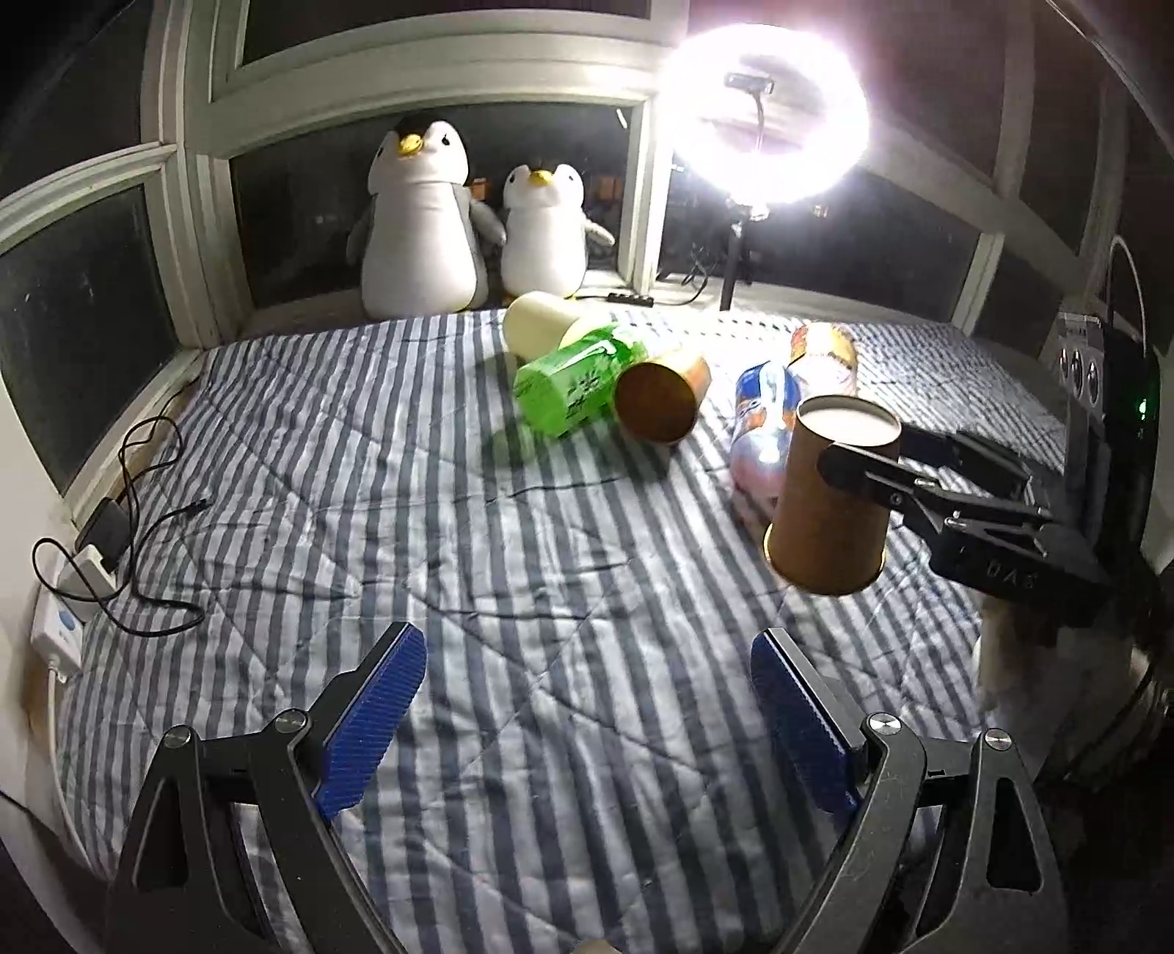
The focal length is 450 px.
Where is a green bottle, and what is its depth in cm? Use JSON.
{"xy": [569, 385], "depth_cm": 34.8}
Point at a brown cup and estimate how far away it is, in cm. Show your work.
Position in the image: (662, 392)
Opposite edges: (651, 360), (680, 440)
Size in pixels = sqrt((680 - 651)^2 + (440 - 360)^2) = 85 px
Real size: about 7.1 cm
Depth = focal length * real size / size in pixels = 450 * 7.1 / 85 = 37.6 cm
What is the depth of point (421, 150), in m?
0.40
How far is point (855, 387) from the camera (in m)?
0.38
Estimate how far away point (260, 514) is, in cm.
29.2
